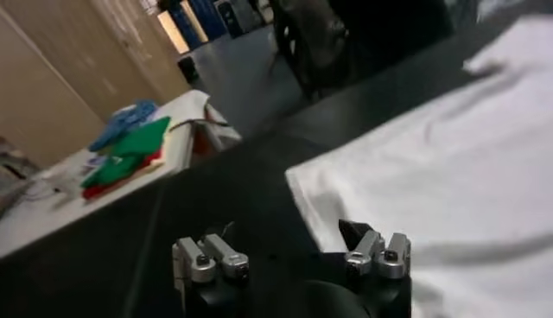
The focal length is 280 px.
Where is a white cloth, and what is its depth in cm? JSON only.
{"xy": [442, 178], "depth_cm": 33.3}
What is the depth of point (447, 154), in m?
0.356
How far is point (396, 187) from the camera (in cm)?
35.2
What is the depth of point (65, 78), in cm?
187.6
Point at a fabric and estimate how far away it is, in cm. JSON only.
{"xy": [141, 143], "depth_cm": 81.7}
